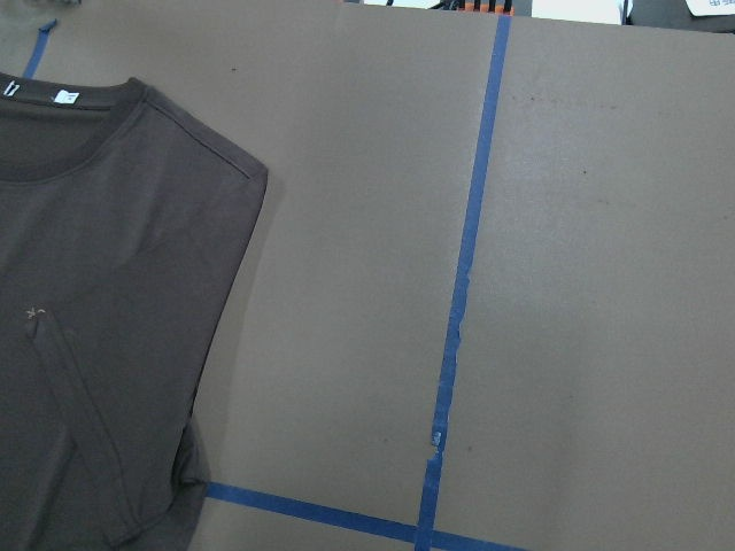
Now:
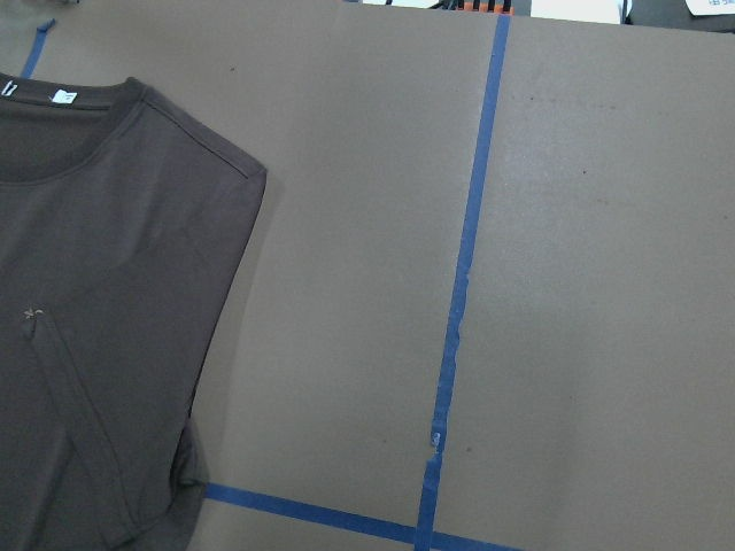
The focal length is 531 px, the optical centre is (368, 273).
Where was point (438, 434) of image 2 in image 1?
[438, 433]
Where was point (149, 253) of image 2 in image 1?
[151, 252]
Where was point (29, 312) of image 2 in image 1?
[31, 312]
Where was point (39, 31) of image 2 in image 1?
[41, 31]
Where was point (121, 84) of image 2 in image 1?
[122, 84]
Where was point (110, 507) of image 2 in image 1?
[112, 506]
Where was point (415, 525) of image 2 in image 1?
[416, 524]
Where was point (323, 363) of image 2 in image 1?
[324, 362]
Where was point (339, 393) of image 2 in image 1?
[340, 392]
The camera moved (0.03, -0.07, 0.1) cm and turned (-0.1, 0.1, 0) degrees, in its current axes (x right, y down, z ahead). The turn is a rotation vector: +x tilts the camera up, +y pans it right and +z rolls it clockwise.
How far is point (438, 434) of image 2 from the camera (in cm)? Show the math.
Same point in image 1: (438, 433)
Lens distortion: small
Without the rotation = (438, 433) rotated by (0.1, -0.1, 0) degrees = (437, 432)
Parallax in y = 432 − 434 = -2 px, too small to triangulate
Estimated depth ≈ 34.7 cm
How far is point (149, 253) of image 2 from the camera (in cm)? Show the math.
Same point in image 1: (151, 252)
Lens distortion: small
Without the rotation = (151, 252) rotated by (0.1, -0.1, 0) degrees = (150, 251)
Parallax in y = 251 − 253 = -2 px, too small to triangulate
Estimated depth ≈ 40.4 cm
